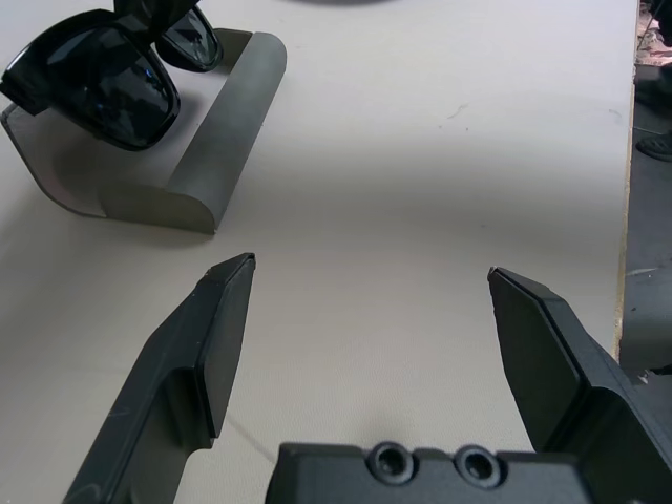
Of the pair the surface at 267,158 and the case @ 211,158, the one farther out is the surface at 267,158.
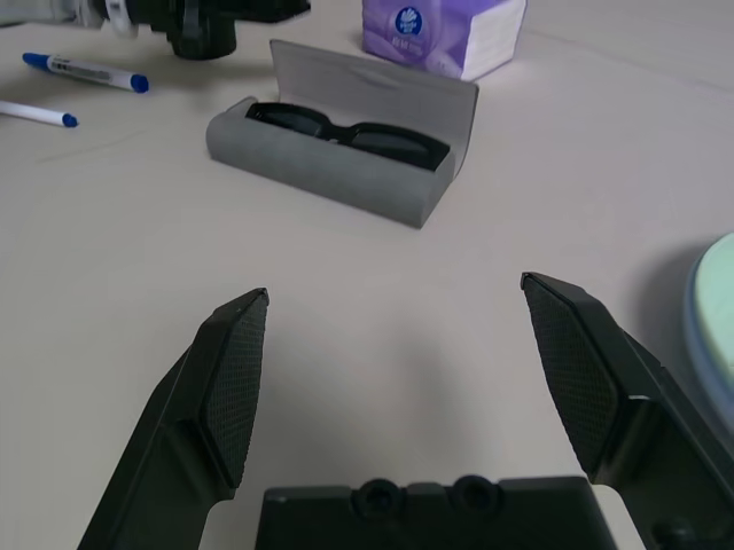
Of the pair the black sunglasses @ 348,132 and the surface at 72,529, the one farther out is the black sunglasses @ 348,132.
